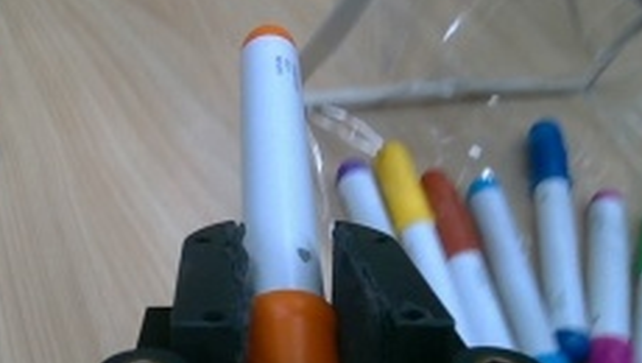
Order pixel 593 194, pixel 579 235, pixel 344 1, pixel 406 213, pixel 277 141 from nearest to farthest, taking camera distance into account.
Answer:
pixel 277 141 → pixel 344 1 → pixel 406 213 → pixel 579 235 → pixel 593 194

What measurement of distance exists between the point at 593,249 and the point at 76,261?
227mm

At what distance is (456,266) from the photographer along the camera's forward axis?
25.3cm

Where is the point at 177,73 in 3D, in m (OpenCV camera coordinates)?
(-0.071, -0.053, 0.297)

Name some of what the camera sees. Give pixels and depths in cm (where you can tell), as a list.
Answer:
- clear plastic pouch (487,9)
- orange marker (280,213): 12.6 cm

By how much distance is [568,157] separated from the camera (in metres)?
0.316

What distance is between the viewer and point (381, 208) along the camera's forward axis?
10.18 inches

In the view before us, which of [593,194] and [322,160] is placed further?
[593,194]

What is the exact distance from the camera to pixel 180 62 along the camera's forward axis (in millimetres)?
302

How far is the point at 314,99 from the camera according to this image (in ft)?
0.994

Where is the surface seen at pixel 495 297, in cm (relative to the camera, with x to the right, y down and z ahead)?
(6.8, 4.6, 24.8)

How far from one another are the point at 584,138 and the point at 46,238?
286 millimetres

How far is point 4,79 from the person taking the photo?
0.859ft

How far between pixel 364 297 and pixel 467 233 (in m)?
0.187

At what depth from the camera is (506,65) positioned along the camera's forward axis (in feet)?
1.247

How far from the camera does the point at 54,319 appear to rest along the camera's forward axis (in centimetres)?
20.1

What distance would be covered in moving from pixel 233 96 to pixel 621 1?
1.045 feet

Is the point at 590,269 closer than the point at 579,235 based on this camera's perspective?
Yes
